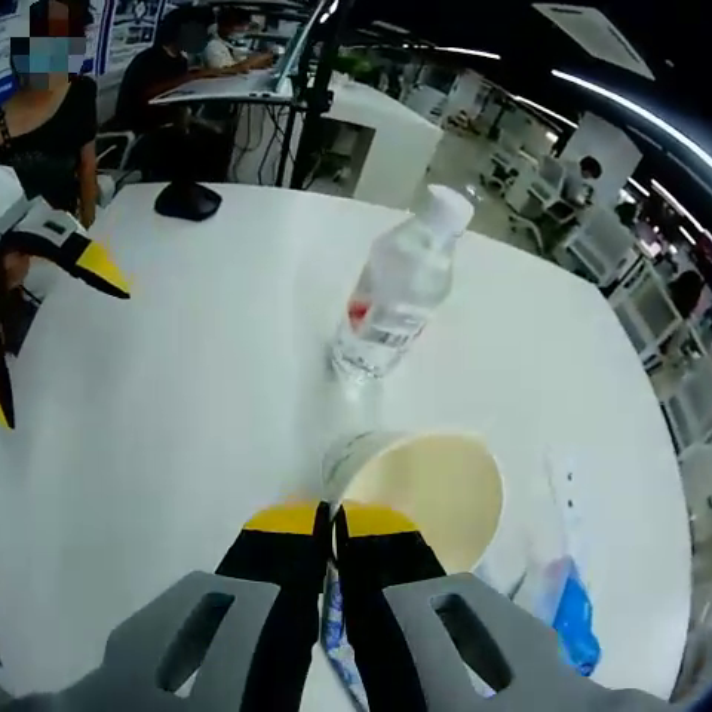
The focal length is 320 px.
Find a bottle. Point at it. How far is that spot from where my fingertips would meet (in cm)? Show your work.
Where the fingertips would meet: at (353, 488), depth: about 12.8 cm
Bottle: at (404, 282), depth: about 19.5 cm
Forward = object depth - fingertip depth = 19.5 - 12.8 = 6.7 cm
Right of the fingertips: about 3.8 cm
Down from the fingertips: about -10.6 cm
Straight-line distance = sqrt(forward^2 + right^2 + down^2) = sqrt(6.7^2 + 3.8^2 + (-10.6)^2) = 13.1 cm
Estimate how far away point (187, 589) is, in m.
0.053
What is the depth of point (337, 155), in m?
1.993
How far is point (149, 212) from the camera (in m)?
0.360
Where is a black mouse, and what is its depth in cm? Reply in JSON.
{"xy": [183, 199], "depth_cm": 34.9}
